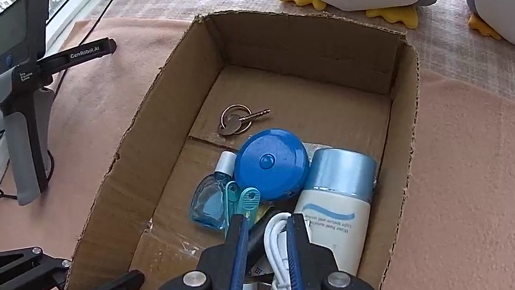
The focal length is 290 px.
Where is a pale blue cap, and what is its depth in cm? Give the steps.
Pixel: (347, 173)
Endpoints: (310, 166), (374, 180)
Size in pixels = √((374 - 310)² + (180 - 166)²) = 66 px
Actual size ≈ 4.2 cm
Distance from the camera = focal length × actual size / size in pixels = 290 × 4.2 / 66 = 18.5 cm
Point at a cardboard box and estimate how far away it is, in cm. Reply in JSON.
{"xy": [336, 82], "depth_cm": 23.4}
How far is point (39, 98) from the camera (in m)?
0.254
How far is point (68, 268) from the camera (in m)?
0.159
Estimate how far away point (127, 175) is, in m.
0.189
